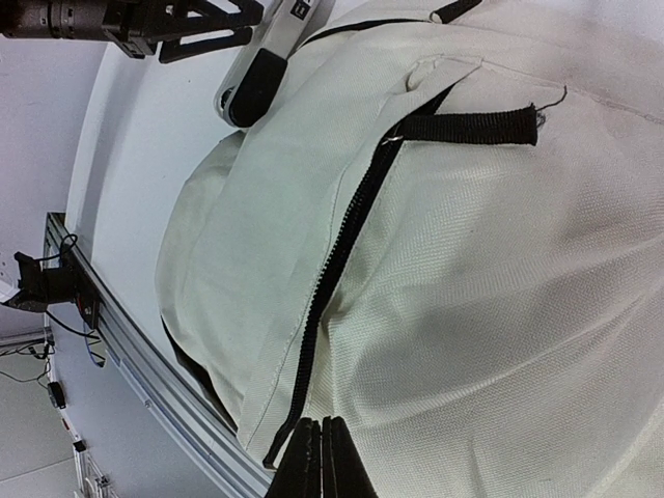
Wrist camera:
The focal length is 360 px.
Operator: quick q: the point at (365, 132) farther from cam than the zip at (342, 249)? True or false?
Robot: True
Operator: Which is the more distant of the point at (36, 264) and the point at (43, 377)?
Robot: point at (43, 377)
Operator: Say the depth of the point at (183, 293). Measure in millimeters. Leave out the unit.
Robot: 241
